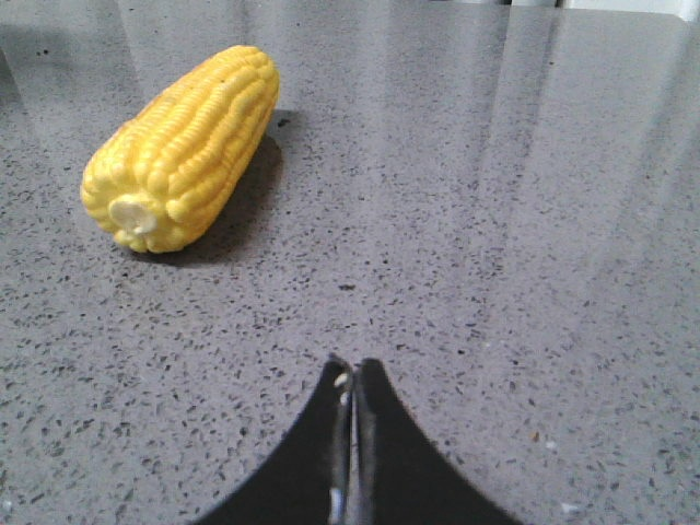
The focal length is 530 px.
Q: what's the gap in depth from the spot at pixel (1, 343) to the spot at pixel (566, 251)
I need it in inches.
A: ~2.0 inches
Q: Give the depth of the corn at pixel (181, 148) relative to the camera. I need it in inches.
A: ~7.8 inches
Q: Straight-line distance, the corn at pixel (181, 148) to the spot at pixel (494, 177)? I need it in inches.
A: ~6.2 inches
Q: Estimate, in the real 3D scene, the distance from the spot at pixel (1, 343) to the spot at pixel (158, 223). I need it in inches.
A: ~2.5 inches
Q: The spot at pixel (158, 223) is how far from the camera? I need it in inches.
A: ~7.7 inches
Q: How far into the scene is the spot at pixel (25, 482), counting from the camera? I need it in inches.
A: ~5.5 inches
